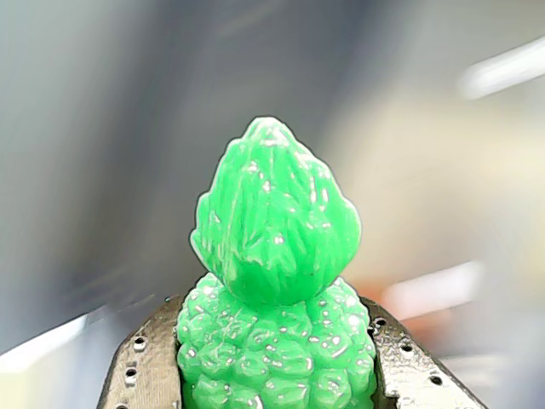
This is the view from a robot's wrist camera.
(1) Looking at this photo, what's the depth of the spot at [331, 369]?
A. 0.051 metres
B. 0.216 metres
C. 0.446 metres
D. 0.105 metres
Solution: D
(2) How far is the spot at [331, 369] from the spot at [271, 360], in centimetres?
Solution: 1.2 centimetres
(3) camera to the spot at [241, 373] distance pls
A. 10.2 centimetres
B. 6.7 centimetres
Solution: A
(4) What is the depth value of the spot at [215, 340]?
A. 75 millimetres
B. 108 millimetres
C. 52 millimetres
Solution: B
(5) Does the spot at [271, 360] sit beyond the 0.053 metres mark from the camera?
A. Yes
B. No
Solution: A
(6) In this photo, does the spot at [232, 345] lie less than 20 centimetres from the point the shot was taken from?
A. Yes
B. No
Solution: A
